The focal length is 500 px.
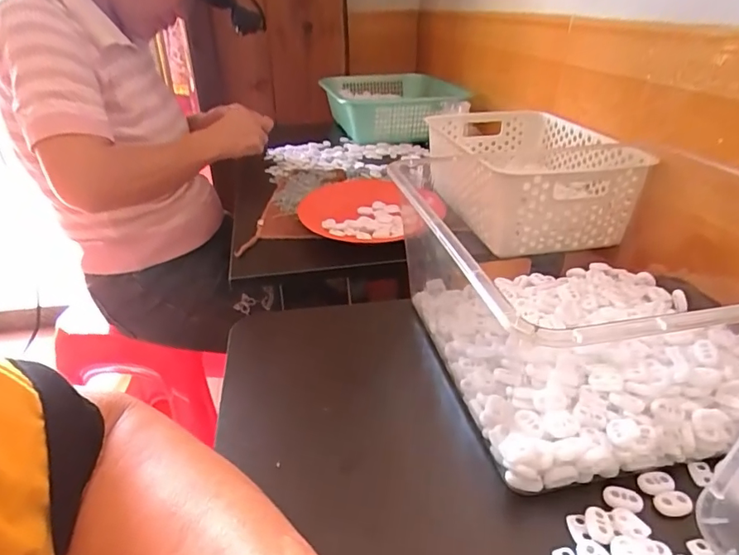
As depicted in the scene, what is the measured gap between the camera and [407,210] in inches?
26.76

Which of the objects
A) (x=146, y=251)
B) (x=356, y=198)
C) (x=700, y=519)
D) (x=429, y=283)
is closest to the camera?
(x=700, y=519)

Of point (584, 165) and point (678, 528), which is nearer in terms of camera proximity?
point (678, 528)

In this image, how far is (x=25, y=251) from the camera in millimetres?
806

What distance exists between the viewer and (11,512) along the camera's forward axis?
22.8cm

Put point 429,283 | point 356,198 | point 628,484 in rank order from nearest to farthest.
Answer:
1. point 628,484
2. point 429,283
3. point 356,198

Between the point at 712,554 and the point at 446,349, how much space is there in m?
0.21

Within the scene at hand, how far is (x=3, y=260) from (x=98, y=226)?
0.18 metres

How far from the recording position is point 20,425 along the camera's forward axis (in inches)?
9.56

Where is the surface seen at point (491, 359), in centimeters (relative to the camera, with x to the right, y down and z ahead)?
(9.7, 6.5, 39.7)

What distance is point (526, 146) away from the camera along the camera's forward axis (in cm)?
86.1

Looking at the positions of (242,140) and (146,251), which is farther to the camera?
(242,140)

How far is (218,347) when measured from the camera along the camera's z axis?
910mm

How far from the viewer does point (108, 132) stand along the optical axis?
660mm

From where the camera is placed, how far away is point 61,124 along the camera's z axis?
0.62 m

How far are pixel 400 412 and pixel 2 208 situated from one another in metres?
0.72

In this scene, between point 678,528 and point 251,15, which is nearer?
point 678,528

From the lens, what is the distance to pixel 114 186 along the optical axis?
66.2 centimetres

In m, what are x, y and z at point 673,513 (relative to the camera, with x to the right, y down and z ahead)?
(0.186, 0.145, 0.307)

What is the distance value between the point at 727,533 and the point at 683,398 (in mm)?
92

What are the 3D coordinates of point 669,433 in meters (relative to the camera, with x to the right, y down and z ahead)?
(0.199, 0.103, 0.331)

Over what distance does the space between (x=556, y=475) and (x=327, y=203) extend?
0.49m

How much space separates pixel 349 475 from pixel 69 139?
53.0cm
